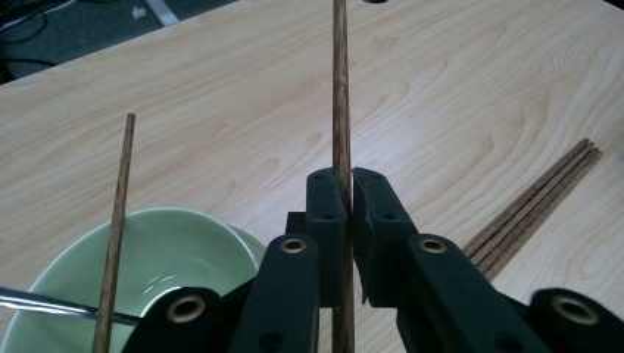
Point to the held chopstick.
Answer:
[340,88]

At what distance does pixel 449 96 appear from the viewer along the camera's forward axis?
0.33m

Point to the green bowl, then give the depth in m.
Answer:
(183,243), 0.196 m

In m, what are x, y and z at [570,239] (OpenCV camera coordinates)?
(0.206, 0.050, 0.253)

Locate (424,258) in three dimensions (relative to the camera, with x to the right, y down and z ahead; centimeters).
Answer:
(2.4, 1.7, 6.8)

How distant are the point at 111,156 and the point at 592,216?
41.5 cm

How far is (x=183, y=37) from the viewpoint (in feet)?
1.21

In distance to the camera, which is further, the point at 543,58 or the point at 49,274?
the point at 543,58

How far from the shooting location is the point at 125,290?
0.643 feet

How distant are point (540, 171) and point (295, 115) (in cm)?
23.1

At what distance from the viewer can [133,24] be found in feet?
4.44

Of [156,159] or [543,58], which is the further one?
[543,58]

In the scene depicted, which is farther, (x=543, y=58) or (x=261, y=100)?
(x=543, y=58)

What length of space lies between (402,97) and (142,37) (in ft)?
0.99

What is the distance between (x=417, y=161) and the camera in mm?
289

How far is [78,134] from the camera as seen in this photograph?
0.29 m

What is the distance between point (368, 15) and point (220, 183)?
28.9 cm

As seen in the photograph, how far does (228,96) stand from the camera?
1.057 ft

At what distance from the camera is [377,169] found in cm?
28.2
